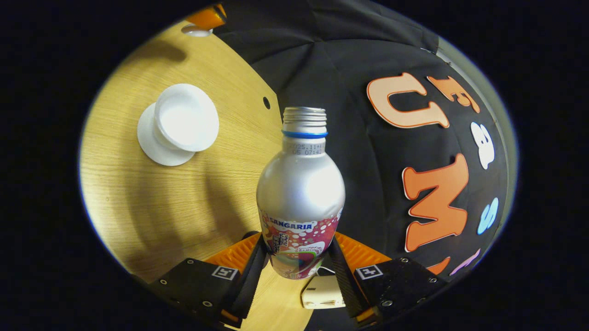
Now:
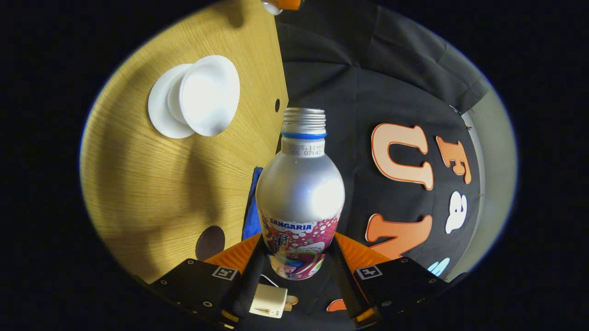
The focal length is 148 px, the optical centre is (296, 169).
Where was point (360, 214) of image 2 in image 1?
[391, 172]
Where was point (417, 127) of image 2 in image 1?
[404, 73]
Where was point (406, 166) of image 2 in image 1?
[414, 111]
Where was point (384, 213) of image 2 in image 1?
[414, 163]
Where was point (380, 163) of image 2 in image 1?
[387, 116]
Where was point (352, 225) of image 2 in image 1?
[387, 186]
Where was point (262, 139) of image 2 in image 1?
[266, 136]
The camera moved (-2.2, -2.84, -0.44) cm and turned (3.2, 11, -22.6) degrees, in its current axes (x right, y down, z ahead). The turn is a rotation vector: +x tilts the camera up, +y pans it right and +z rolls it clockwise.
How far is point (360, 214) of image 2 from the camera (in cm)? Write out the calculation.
Match in image 1: (391, 172)
Lens distortion: too large to triangulate
Estimated depth ~ 42.3 cm
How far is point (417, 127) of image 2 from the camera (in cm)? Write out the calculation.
Match in image 1: (404, 73)
Lens distortion: too large to triangulate
Estimated depth ~ 45.9 cm
